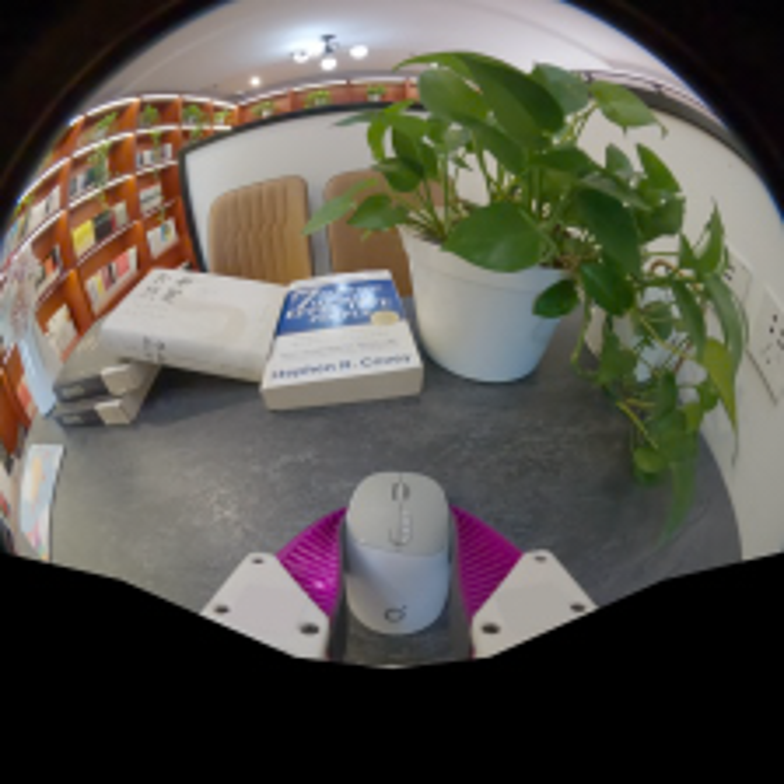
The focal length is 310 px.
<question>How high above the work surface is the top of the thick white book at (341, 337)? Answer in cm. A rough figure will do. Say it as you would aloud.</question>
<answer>three centimetres</answer>
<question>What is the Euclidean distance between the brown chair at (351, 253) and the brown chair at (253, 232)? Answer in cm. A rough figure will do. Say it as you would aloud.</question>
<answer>forty-six centimetres</answer>
